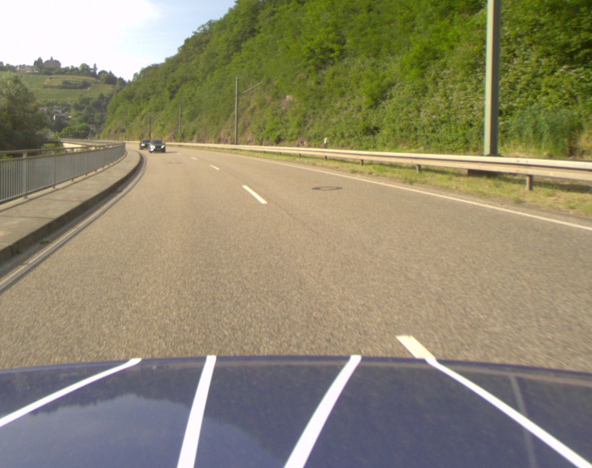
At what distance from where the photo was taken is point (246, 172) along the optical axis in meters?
18.9

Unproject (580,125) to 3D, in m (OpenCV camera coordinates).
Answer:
(10.73, -4.37, 18.43)

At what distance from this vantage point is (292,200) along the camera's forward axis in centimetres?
1099

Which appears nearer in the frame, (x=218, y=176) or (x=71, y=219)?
(x=71, y=219)

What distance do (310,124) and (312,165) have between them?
23788mm

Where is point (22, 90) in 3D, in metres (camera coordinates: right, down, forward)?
(-42.82, -21.55, 57.67)

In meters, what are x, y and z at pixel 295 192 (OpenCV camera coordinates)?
(-0.08, -1.19, 12.41)

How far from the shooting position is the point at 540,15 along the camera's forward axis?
18.0 meters

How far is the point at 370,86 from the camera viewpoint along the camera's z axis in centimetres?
3189

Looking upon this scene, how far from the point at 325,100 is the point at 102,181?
3050 cm

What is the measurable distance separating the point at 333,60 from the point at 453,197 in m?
37.9

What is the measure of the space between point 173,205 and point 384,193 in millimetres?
5489

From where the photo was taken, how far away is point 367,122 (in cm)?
3329

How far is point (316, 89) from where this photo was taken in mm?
44216

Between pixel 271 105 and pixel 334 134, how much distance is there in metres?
21.9

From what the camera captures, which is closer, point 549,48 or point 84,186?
point 84,186

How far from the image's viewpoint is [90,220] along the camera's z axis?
29.5 ft

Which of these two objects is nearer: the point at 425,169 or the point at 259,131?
the point at 425,169

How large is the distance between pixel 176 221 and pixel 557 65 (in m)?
18.4

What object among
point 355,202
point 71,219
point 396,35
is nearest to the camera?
point 71,219

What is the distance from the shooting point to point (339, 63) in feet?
136

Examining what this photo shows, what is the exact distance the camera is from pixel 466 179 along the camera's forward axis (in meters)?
11.5

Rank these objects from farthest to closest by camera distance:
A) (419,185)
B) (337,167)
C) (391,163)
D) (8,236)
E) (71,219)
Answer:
(337,167) > (391,163) > (419,185) > (71,219) > (8,236)
